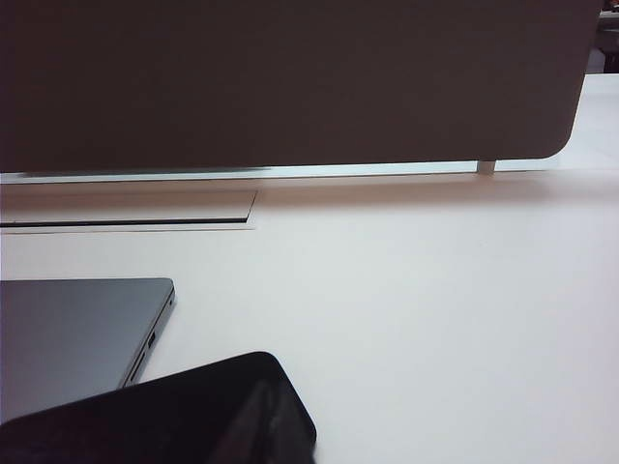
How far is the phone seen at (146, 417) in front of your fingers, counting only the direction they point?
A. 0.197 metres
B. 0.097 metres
B
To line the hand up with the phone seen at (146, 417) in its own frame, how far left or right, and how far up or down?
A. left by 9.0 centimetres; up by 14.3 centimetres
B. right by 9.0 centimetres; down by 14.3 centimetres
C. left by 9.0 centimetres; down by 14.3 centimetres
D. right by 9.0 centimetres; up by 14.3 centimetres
C
